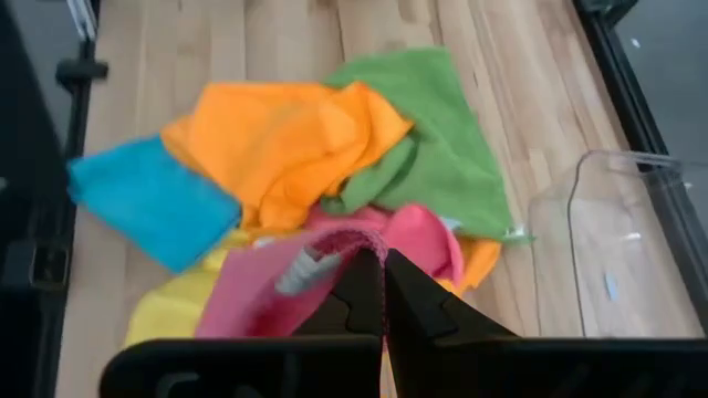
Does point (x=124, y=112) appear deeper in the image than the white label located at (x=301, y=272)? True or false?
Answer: True.
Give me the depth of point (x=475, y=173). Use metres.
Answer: 0.437m from the camera.
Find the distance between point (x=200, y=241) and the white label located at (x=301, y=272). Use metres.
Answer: Roughly 0.298m in a straight line.
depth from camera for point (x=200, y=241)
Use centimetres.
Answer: 37.5cm, roughly.
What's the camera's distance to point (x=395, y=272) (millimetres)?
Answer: Roughly 87mm from the viewpoint.
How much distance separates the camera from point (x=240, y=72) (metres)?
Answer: 0.489m.
